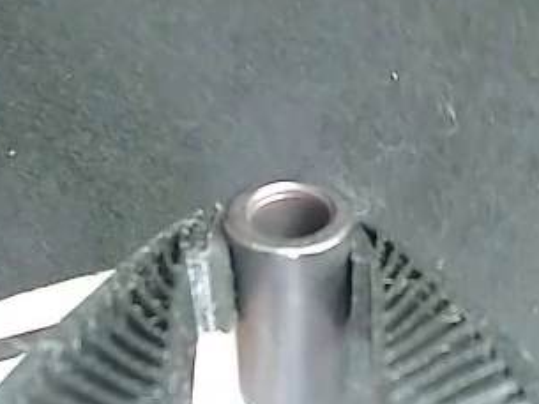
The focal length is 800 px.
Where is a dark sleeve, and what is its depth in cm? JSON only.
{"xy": [290, 311], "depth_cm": 12.2}
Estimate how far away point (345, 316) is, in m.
0.128
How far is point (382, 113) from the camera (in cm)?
25.0
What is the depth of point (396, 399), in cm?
9.2
